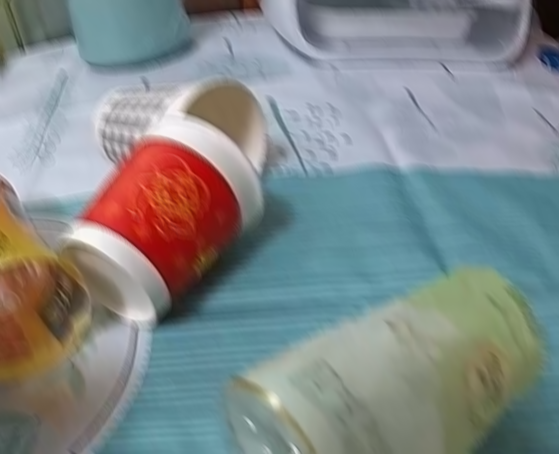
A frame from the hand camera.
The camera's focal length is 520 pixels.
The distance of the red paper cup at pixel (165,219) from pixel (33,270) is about 6 centimeters.
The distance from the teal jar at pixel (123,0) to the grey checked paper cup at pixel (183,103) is 25 centimeters.
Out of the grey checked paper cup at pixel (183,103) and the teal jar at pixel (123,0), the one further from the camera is the teal jar.
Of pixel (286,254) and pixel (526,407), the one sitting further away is pixel (286,254).
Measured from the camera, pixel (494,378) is 15 centimeters away.
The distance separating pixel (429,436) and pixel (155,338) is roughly 13 centimeters.
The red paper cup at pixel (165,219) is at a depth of 21 centimeters.
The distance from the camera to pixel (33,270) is 21 centimeters.
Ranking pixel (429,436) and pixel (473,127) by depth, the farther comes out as pixel (473,127).
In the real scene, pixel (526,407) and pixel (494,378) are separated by 7 centimeters, point to point.
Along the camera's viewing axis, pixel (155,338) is 22 centimeters out.
